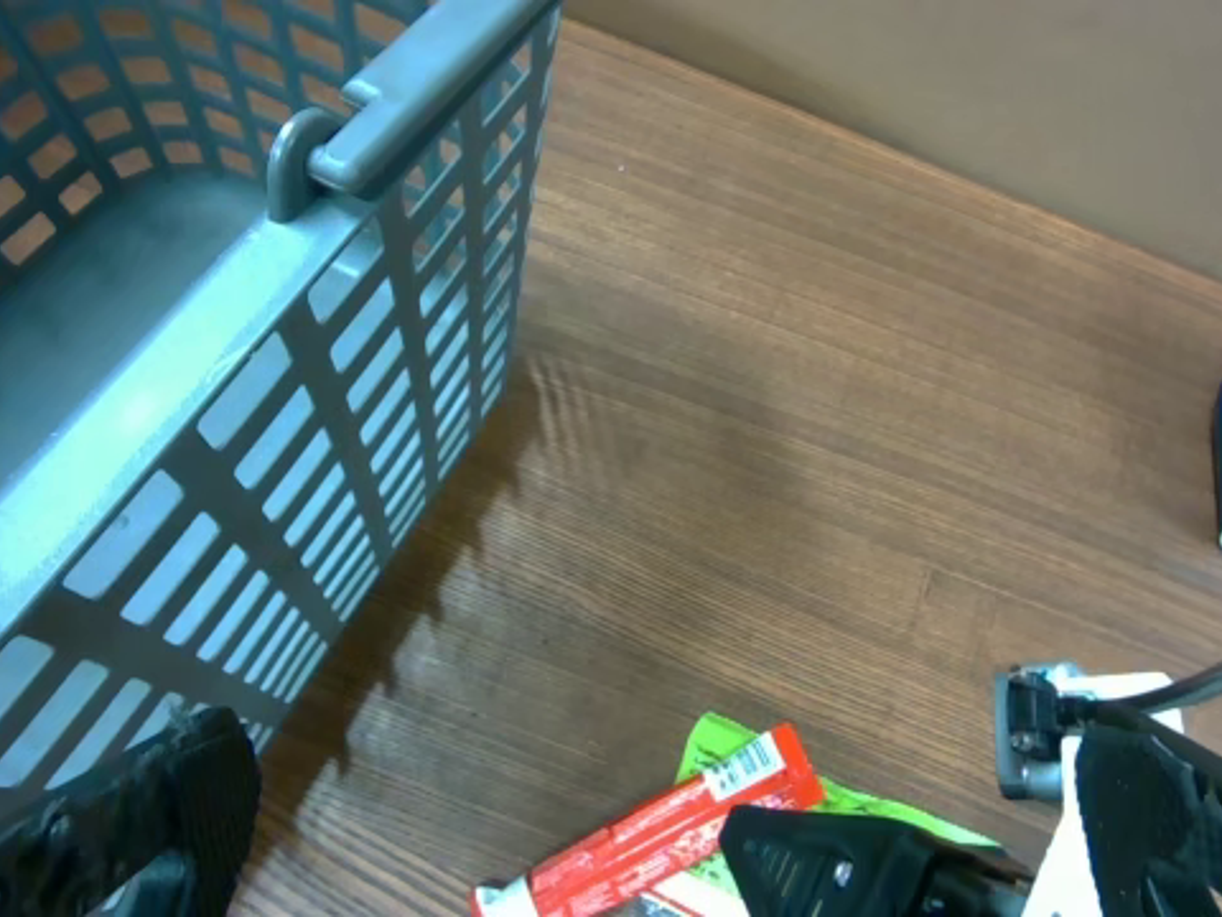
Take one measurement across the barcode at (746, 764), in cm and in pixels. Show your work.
Real size ≈ 3.2 cm
Edge pixels: (709, 784), (778, 749)
Apparent size = √((778 - 709)² + (784 - 749)²) = 77 px
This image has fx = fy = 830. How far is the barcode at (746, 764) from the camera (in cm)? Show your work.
Depth = focal length · real size / apparent size = 830 · 3.2 / 77 = 34.5 cm
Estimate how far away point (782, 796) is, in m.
0.340
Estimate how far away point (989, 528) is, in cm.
44.9
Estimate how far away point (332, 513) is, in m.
0.256
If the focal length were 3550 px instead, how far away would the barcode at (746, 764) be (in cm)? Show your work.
Depth = focal length · real size / apparent size = 3550 · 3.2 / 77 = 147.5 cm
